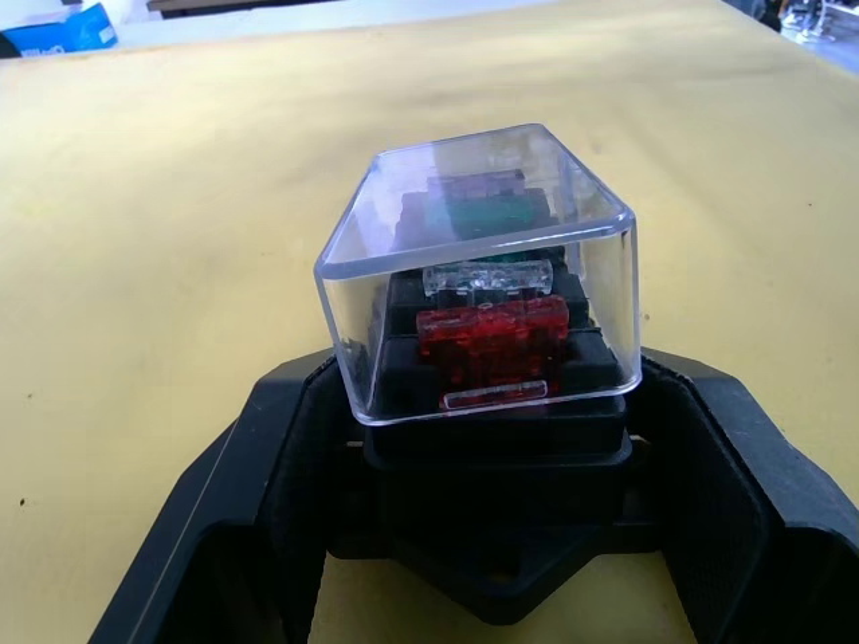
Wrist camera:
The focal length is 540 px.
Q1. Not the length, the width: how wide is the red fuse at pixel (497, 352)?
A1. 0.013 meters

Q2. What is the longest dimension of the red fuse at pixel (497, 352)?
A2. 0.019 meters

